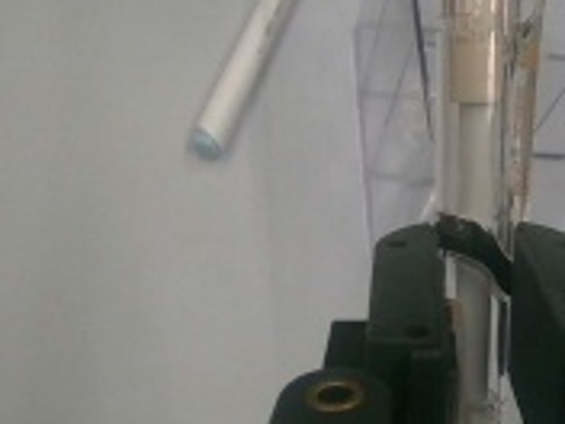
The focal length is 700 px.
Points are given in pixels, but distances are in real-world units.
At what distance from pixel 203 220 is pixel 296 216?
3.5 centimetres

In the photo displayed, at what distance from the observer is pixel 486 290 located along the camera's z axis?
3.62 inches

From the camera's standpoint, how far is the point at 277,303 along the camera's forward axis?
0.256 m

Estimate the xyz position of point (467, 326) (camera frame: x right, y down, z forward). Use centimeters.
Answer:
(2.5, 1.6, 9.2)

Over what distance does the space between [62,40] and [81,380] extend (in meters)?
0.141

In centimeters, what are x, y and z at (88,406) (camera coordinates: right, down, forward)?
(-6.1, 6.3, 23.4)

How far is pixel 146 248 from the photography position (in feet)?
0.860

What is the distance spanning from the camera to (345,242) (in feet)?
0.888

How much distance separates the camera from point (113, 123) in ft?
0.936

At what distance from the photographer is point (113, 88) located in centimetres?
29.3

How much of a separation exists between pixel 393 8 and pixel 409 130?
0.166 feet

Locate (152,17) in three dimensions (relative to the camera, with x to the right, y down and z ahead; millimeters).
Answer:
(-53, -82, 313)

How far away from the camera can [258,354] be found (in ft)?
0.810

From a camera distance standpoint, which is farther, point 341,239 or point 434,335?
point 341,239

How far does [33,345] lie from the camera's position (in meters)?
0.242

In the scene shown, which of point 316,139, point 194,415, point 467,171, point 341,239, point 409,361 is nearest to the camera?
point 409,361

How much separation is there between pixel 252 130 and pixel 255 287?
6.9 cm

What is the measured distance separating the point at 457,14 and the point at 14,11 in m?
0.256

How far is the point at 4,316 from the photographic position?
246mm

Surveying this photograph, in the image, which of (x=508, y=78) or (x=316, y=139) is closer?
(x=508, y=78)

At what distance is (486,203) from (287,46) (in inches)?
9.27

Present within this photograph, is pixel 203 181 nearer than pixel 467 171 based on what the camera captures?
No

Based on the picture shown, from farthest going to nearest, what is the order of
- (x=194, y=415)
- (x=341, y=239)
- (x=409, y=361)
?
(x=341, y=239) > (x=194, y=415) > (x=409, y=361)
